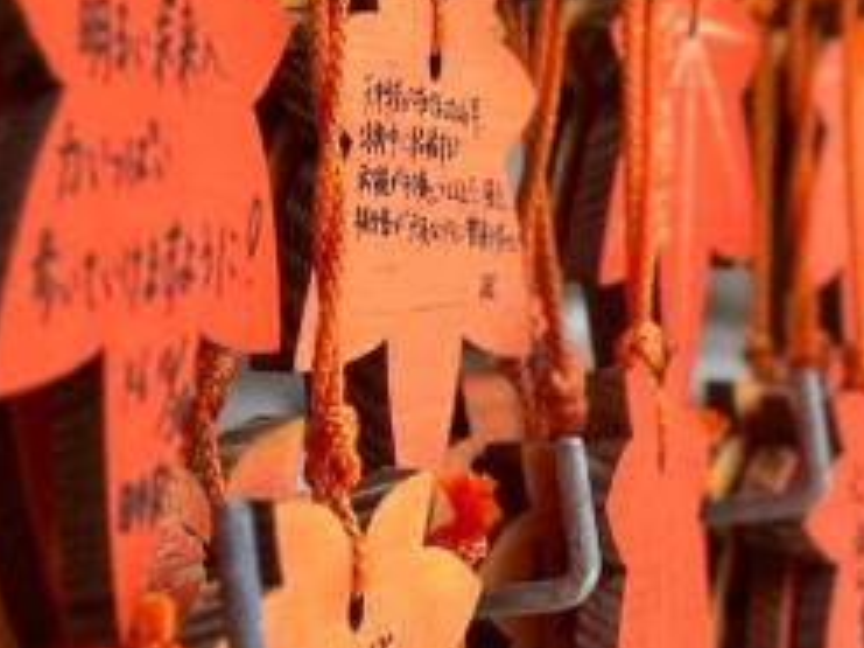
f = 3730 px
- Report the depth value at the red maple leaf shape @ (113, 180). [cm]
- Roughly 47.7 cm.
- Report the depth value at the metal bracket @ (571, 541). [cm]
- Maybe 58.2 cm.
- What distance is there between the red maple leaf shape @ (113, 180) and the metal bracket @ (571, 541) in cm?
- ~13.6 cm
